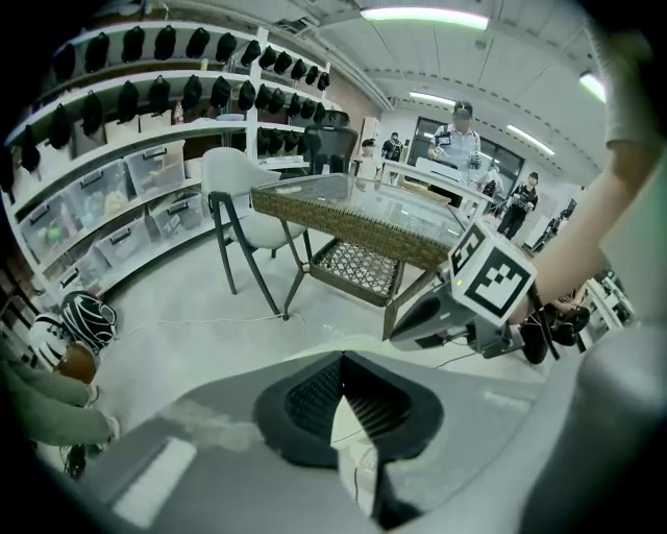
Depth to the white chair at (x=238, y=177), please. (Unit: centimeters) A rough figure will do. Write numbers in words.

Sixty-eight centimetres.

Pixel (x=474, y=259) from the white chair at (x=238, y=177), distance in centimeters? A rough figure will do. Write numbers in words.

Ninety-seven centimetres.

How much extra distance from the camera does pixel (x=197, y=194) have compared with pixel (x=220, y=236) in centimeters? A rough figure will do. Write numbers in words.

Thirty-three centimetres.

